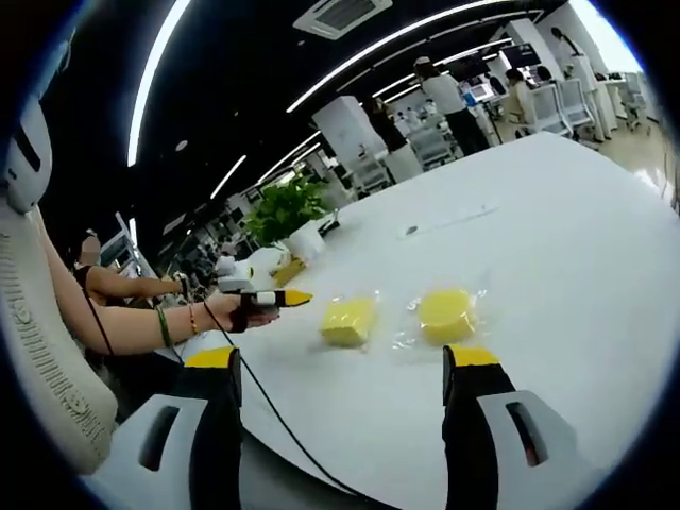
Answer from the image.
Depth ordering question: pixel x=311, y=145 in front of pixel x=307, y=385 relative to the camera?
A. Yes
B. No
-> B
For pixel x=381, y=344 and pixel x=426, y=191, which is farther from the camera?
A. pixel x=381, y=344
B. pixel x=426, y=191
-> B
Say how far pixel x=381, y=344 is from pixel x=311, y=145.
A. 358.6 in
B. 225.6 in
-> B
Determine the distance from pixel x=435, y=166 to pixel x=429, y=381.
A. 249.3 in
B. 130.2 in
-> B
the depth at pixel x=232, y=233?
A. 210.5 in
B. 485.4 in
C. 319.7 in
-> A
